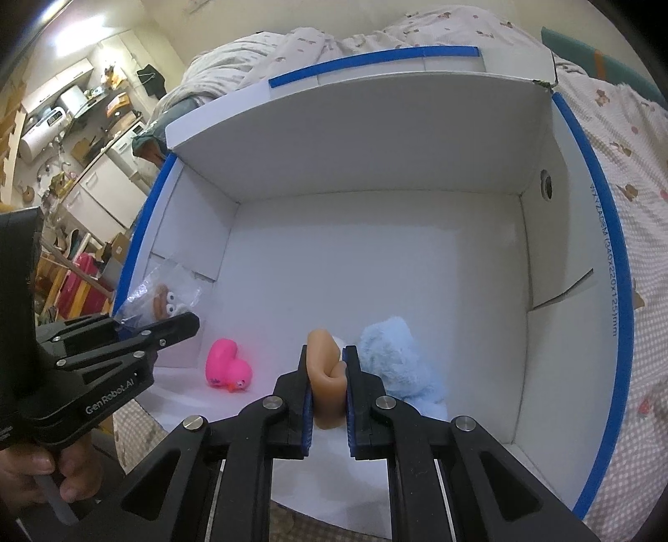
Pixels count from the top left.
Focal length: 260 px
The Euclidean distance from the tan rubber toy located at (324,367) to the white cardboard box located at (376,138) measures 17.1 cm.
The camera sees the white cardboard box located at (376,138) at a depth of 17.3 cm.
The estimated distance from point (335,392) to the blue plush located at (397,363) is 6.5 cm.
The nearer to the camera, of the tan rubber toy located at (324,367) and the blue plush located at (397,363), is the tan rubber toy.
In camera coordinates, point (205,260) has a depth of 27.0 cm.
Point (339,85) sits 12.9 cm from the camera.
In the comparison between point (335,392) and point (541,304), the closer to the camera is point (335,392).
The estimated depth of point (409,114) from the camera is 14.2 cm.
